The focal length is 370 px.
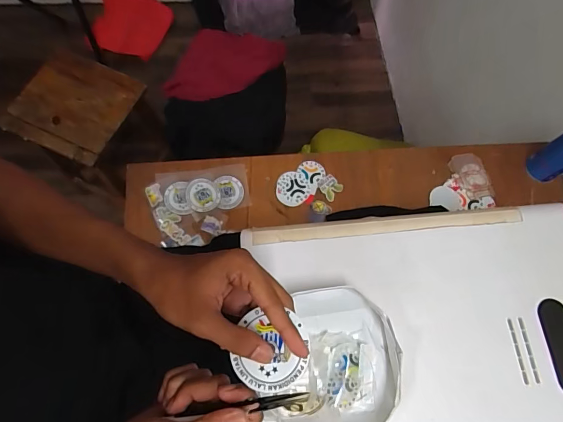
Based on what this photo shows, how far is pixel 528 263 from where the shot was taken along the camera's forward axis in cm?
53.4

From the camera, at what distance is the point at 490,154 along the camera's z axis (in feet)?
2.63

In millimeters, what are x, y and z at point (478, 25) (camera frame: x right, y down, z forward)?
(883, -831, 1663)

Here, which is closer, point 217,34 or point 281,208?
point 281,208

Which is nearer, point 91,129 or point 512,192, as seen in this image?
point 512,192

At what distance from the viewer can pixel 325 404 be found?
46.0cm

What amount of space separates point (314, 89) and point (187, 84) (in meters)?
0.89

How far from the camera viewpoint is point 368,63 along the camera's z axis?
1933 mm

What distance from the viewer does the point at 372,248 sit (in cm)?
54.2

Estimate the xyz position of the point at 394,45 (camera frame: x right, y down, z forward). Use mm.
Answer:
(567, -830, 1860)

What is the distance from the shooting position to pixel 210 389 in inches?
12.26

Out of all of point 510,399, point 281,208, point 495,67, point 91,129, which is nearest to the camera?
point 510,399

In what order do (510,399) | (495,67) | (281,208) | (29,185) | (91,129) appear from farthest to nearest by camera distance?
(495,67) > (91,129) > (281,208) > (510,399) > (29,185)

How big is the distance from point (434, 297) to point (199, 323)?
14.24 inches

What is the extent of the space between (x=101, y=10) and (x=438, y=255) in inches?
83.59

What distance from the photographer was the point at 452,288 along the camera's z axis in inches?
20.66

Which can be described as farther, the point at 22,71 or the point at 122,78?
the point at 22,71

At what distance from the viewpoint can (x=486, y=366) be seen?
0.49 m

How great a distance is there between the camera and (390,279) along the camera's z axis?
20.88 inches

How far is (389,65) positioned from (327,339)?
173.6cm

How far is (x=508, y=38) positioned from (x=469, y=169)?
4.160ft

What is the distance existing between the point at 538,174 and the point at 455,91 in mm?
1158

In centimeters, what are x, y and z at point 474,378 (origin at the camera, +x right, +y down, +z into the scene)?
(25.4, 22.0, 48.9)
